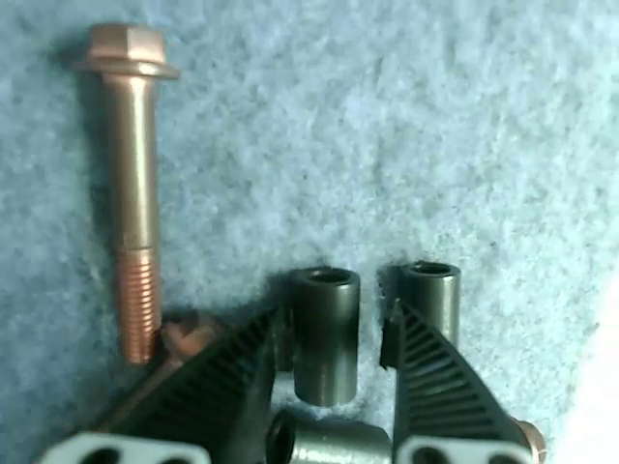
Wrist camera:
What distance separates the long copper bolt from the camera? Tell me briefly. Roughly 9.5 centimetres.
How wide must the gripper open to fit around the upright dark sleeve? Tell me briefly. Close to 1.7 centimetres.
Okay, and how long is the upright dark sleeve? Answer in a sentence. I'd guess 3.7 centimetres.
